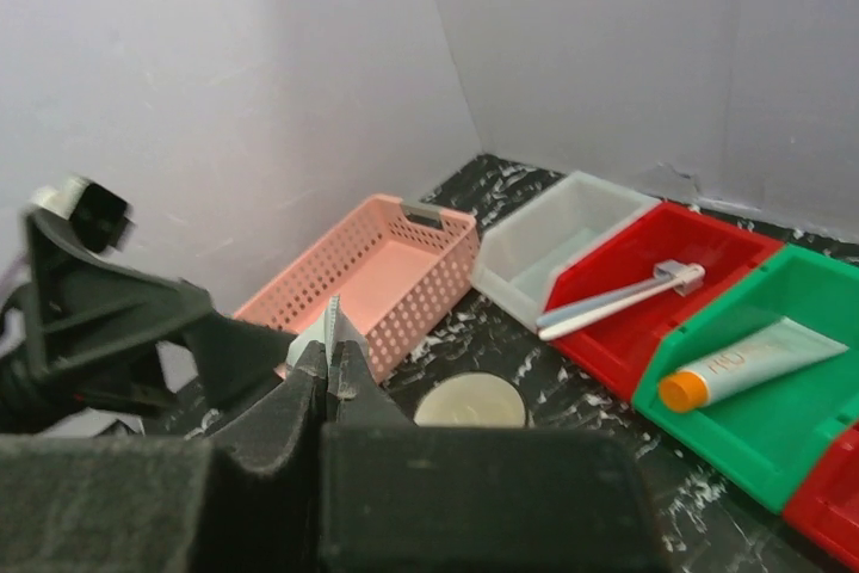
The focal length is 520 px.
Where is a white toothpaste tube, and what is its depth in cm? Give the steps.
Location: (784, 346)
Edge pixels: (741, 341), (757, 383)
Size in the image = sqrt((757 - 741)^2 + (383 - 341)^2) = 45 px
Actual size ≈ 3.5 cm
Depth = focal length * actual size / size in the image = 520 * 3.5 / 45 = 40.4 cm
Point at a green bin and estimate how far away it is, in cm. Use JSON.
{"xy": [764, 432], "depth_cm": 40.2}
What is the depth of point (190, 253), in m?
0.713
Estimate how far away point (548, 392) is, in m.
0.510
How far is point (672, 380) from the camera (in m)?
0.390
